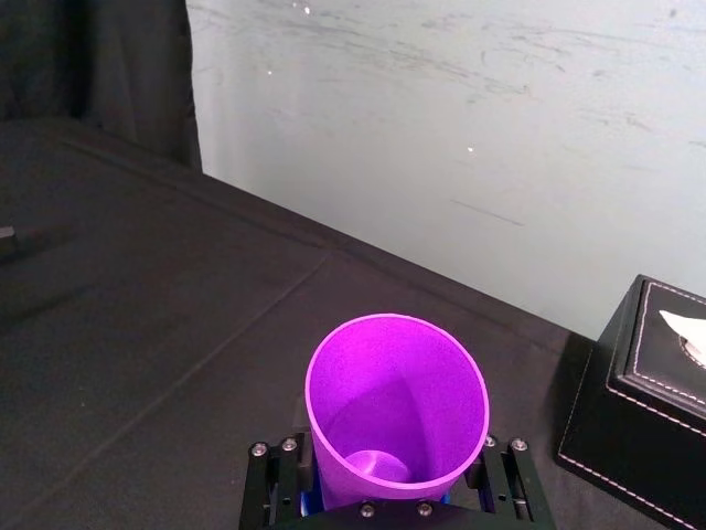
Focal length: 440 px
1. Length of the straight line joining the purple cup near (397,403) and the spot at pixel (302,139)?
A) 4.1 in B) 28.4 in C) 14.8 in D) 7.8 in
B
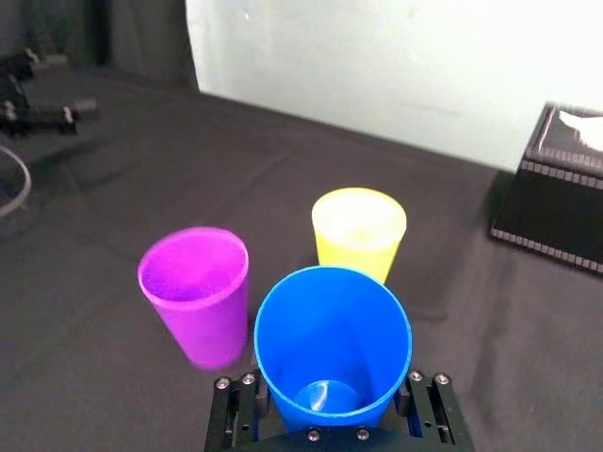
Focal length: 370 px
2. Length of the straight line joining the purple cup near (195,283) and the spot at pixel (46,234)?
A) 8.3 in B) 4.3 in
A
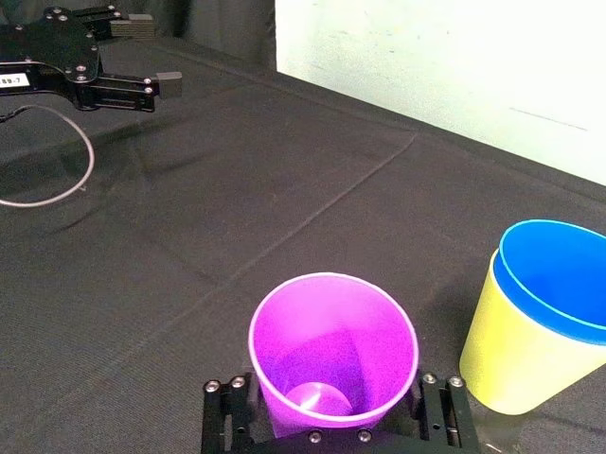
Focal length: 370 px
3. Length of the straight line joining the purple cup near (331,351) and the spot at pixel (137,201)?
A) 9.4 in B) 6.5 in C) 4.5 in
A
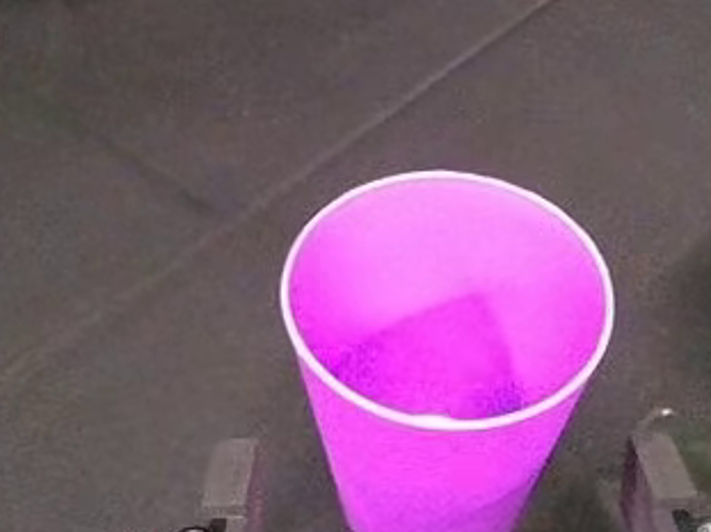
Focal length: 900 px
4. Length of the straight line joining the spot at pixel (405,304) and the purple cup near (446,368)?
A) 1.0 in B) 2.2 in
A
